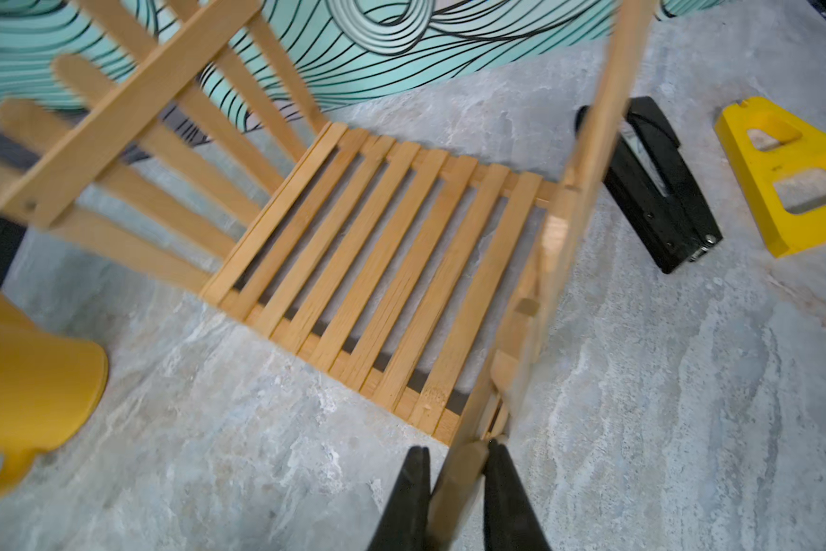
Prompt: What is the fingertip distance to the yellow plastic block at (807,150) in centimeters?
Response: 34.9 centimeters

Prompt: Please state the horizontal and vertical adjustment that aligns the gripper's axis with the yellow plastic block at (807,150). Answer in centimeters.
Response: right by 27.6 centimeters, then up by 6.2 centimeters

